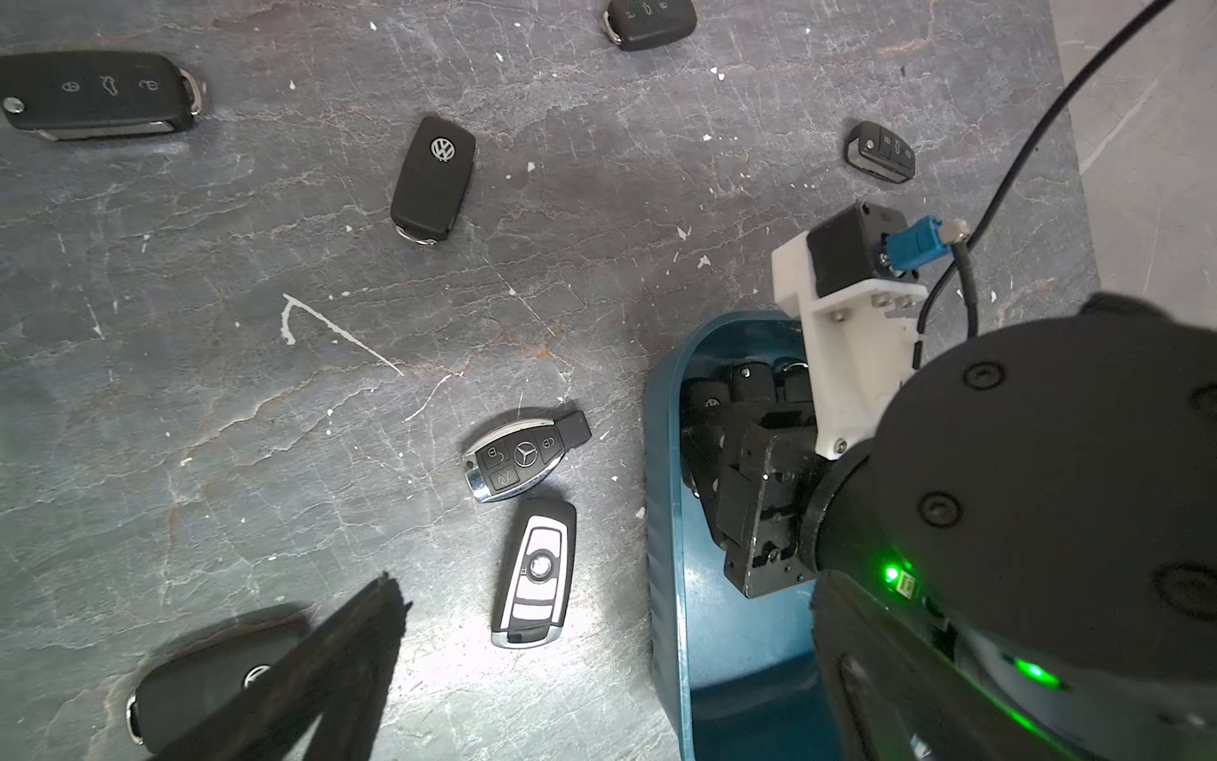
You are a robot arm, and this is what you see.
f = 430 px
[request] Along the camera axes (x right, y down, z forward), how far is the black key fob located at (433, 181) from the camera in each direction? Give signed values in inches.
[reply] [-3.8, -3.8, 9.4]
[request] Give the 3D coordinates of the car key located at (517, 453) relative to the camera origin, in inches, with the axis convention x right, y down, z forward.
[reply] [-2.0, 1.8, 9.3]
